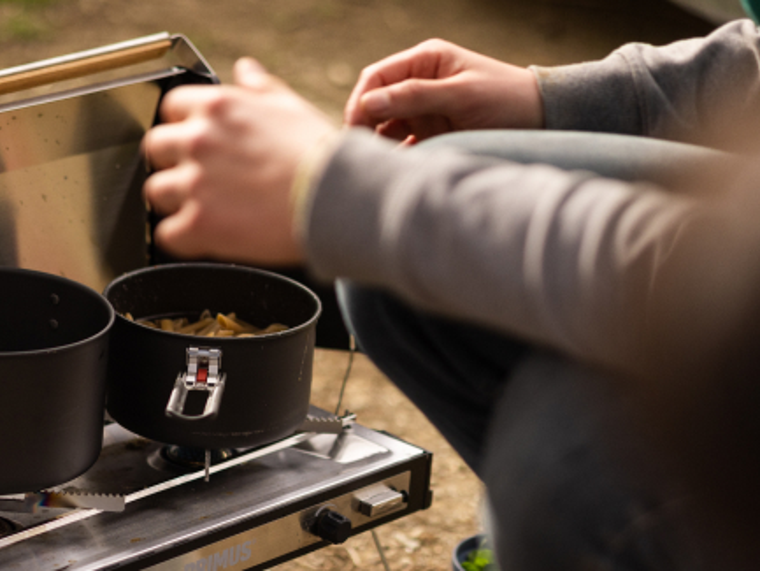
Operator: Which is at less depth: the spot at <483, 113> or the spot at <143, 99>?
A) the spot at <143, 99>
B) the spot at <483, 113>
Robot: B
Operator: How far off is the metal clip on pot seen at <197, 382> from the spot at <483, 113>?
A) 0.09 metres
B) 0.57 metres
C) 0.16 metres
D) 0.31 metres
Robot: D
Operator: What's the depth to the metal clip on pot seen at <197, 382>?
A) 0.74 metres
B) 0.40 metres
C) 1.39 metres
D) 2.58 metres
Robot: C
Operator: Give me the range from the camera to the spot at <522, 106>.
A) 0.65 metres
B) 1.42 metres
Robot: B
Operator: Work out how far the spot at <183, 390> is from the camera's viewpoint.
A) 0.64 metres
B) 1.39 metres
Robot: B
